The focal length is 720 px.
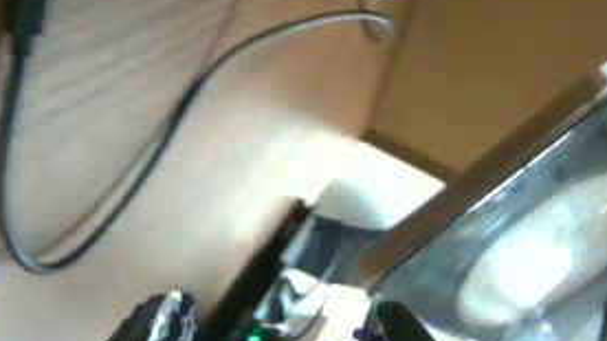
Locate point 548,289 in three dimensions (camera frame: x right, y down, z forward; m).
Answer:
(0.063, 0.030, 0.190)

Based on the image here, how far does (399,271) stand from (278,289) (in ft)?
1.74

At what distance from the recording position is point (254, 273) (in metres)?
0.68

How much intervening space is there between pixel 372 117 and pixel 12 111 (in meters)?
0.88

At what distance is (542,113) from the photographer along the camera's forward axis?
13.8 cm

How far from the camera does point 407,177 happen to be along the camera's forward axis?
1088 mm

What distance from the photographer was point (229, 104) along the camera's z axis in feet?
1.35

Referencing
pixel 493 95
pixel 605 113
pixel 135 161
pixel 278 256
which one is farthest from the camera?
pixel 493 95

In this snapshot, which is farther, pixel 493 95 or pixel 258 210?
pixel 493 95

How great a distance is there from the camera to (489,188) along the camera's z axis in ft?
0.46

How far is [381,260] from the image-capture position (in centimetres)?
14.9

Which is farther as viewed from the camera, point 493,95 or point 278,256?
point 493,95

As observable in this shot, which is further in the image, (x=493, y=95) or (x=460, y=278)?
(x=493, y=95)

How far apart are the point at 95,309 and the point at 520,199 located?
26.3 cm

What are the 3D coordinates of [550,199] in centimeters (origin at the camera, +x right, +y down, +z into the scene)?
(5.2, 0.6, 15.2)

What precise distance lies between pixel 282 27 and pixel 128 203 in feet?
0.54

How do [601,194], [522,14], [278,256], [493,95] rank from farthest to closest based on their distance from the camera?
1. [493,95]
2. [522,14]
3. [278,256]
4. [601,194]

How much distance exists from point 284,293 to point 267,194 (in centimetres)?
11.6

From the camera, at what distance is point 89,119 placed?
0.27 metres

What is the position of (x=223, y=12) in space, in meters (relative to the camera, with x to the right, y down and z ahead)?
(-0.039, -0.078, 0.343)

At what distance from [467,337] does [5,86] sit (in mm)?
149

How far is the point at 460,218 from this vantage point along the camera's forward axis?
0.473ft

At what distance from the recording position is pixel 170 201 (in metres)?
0.39
